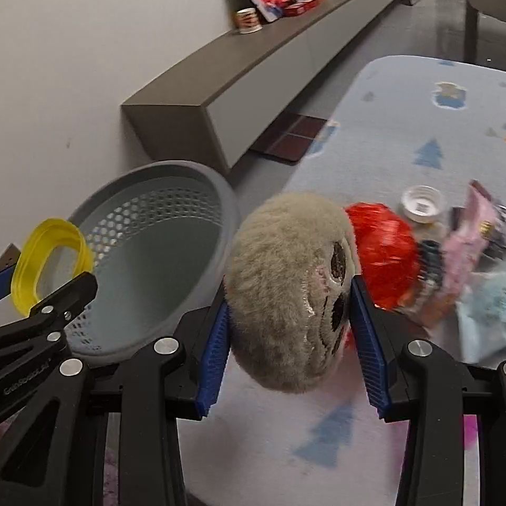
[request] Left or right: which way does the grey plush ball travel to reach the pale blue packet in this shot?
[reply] right
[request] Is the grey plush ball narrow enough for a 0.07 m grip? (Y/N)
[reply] Y
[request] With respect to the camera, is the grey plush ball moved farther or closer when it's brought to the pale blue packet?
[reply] farther
